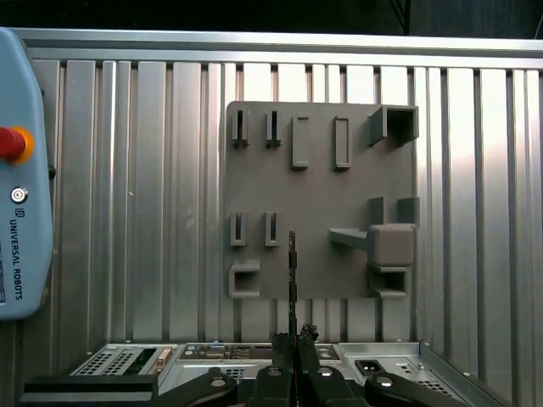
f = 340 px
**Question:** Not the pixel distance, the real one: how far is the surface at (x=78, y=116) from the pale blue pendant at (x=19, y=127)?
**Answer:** 0.059 m

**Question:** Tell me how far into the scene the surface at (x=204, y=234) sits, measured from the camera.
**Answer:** 0.371 m

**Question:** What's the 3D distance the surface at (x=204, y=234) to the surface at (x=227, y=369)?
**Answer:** 0.140 m

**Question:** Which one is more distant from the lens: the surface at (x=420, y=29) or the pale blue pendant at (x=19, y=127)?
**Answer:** The surface at (x=420, y=29)

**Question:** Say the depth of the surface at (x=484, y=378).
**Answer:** 0.378 m

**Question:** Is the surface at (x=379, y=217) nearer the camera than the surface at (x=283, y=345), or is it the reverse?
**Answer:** The surface at (x=283, y=345)

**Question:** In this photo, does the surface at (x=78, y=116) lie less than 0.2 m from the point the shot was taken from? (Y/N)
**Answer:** N

